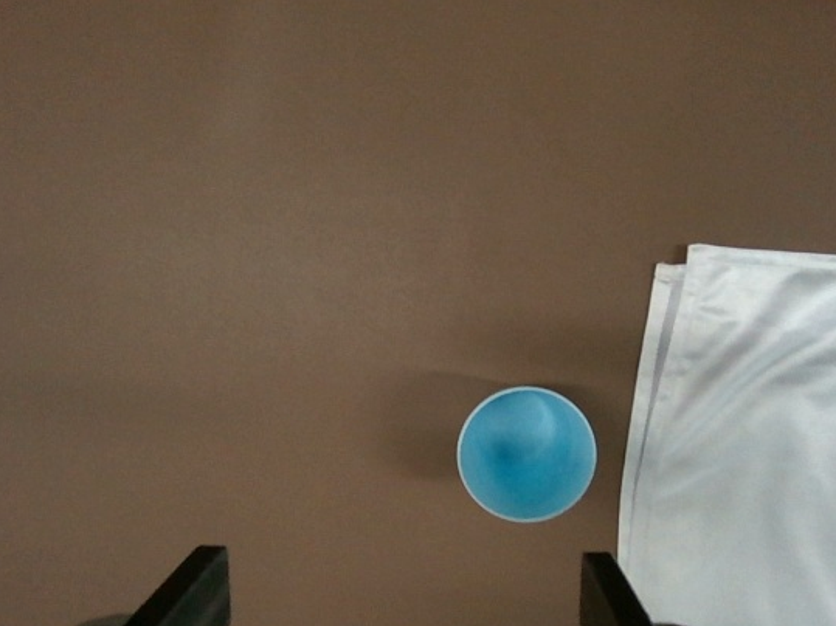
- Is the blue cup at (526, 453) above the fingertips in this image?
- Yes.
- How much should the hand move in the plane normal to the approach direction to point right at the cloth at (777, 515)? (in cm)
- It's 23.9 centimetres to the right and 7.1 centimetres down in the gripper's frame.
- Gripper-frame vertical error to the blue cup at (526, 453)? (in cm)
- Move 3.0 centimetres down.
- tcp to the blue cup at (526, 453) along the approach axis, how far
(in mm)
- About 251 millimetres.
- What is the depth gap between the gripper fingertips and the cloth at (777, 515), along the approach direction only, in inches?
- The cloth at (777, 515): 9.5 inches.
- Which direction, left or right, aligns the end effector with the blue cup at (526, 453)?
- Right.
